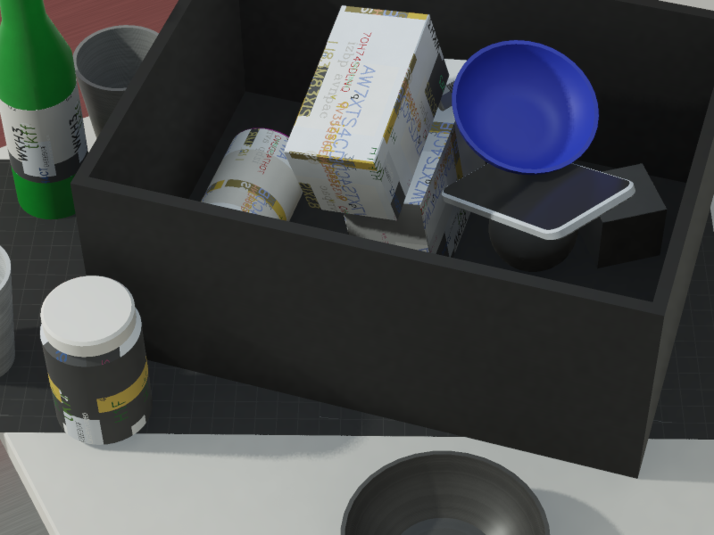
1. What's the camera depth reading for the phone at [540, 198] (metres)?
1.31
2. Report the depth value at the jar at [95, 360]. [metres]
1.26
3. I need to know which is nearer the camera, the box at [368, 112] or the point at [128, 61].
box at [368, 112]
